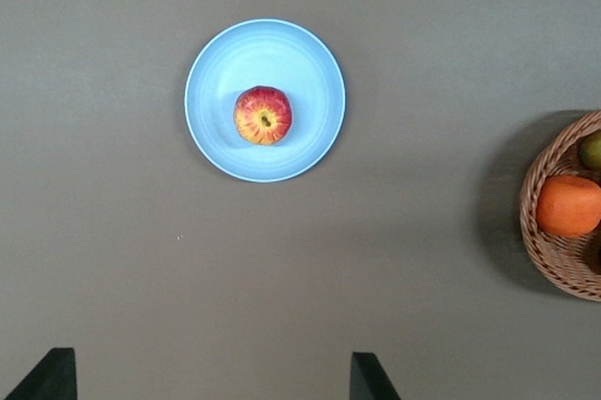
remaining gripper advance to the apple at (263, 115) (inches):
15
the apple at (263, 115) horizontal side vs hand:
right
